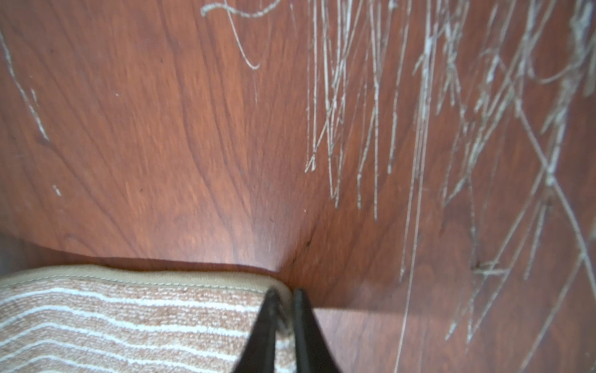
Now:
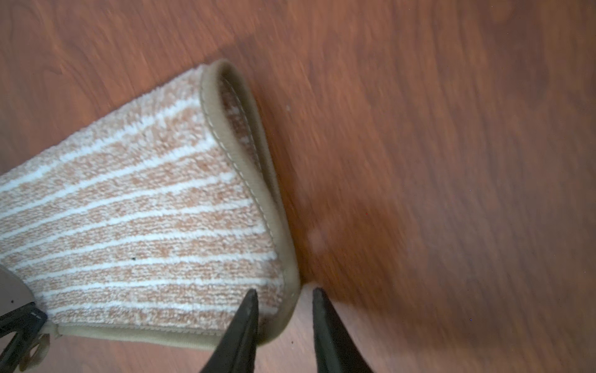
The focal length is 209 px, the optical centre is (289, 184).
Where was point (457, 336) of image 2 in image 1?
out of view
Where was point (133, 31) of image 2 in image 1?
out of view
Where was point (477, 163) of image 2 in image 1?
out of view
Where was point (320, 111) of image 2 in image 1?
out of view
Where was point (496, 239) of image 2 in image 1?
out of view
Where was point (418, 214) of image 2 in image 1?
out of view
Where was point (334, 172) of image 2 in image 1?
out of view
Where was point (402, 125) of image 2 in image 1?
out of view
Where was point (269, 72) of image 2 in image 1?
out of view
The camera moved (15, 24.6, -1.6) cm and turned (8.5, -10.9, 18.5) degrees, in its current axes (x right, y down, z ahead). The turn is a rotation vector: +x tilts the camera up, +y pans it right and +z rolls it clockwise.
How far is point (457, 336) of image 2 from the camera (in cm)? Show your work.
In image 1: out of view, so can't triangulate
Depth by eye ≈ 8.6 cm
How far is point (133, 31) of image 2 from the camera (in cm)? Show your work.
In image 1: out of view, so can't triangulate
Depth by eye ≈ 11.3 cm
